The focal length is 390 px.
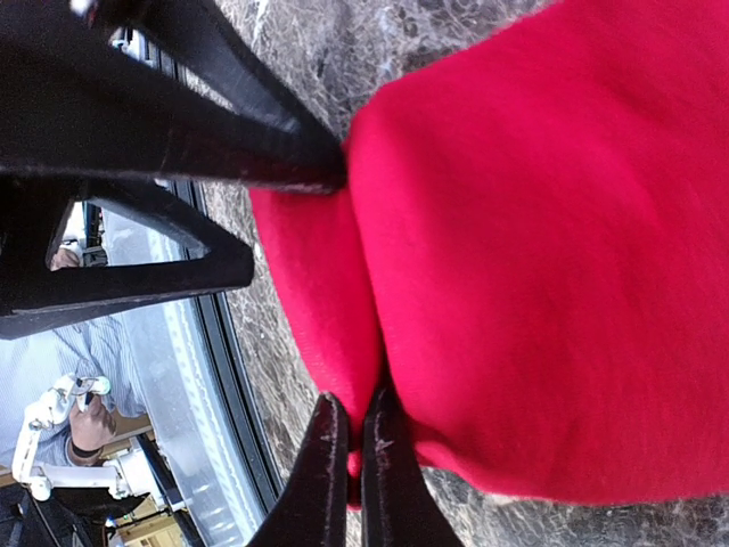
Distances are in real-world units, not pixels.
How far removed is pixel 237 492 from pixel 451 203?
0.816 ft

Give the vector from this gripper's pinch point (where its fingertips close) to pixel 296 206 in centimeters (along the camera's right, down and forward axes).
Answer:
(-1.3, -4.4, 0.0)

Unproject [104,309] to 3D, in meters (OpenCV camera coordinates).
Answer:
(-0.063, 0.009, 0.085)

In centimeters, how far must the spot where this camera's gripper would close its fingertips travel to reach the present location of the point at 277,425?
8.9

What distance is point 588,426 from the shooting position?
5.0cm

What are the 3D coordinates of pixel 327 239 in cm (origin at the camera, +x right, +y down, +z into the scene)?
(-0.5, -0.7, 8.1)

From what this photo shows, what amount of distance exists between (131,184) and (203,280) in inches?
1.44

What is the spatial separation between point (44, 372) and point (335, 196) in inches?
38.89

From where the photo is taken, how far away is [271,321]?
0.138 meters

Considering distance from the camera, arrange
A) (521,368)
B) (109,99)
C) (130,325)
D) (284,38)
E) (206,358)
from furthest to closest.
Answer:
(130,325), (206,358), (284,38), (521,368), (109,99)

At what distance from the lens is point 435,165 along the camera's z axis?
64 millimetres

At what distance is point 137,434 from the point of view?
82.7 cm

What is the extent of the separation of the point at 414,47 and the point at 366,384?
0.228ft

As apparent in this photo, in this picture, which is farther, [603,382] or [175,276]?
[175,276]

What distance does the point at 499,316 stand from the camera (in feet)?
0.198

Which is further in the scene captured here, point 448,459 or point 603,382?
point 448,459

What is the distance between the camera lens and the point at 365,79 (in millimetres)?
81

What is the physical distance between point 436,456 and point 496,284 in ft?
0.130

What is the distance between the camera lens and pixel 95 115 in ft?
0.124

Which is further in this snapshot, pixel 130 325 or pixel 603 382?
pixel 130 325

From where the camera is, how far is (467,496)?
0.081m

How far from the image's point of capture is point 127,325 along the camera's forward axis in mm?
501

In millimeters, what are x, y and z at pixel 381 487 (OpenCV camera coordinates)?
(4, 30, 50)

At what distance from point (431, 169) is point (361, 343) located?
3.7cm

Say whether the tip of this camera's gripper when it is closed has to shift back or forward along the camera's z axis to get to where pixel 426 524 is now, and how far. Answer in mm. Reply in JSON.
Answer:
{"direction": "back", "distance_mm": 39}

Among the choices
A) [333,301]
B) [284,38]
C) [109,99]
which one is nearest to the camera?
[109,99]

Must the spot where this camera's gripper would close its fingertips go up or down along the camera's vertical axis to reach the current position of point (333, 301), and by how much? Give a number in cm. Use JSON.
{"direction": "up", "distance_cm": 2.4}
